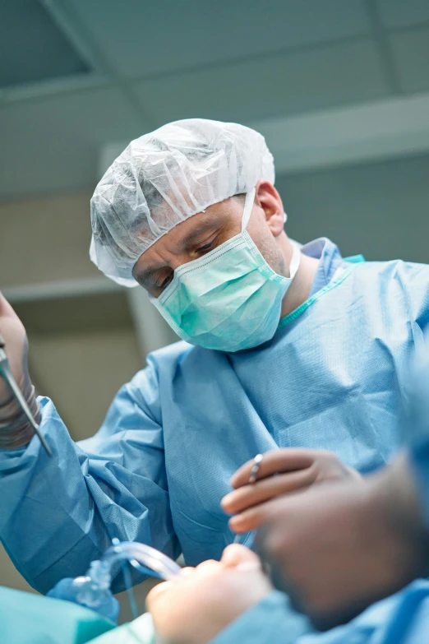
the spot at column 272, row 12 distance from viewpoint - 165.8 cm
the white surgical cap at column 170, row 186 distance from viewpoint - 119.2 cm
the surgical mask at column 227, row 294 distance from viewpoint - 120.8 cm
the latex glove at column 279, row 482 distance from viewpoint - 93.3 cm
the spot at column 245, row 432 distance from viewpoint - 116.4 cm
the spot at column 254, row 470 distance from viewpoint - 93.6 cm
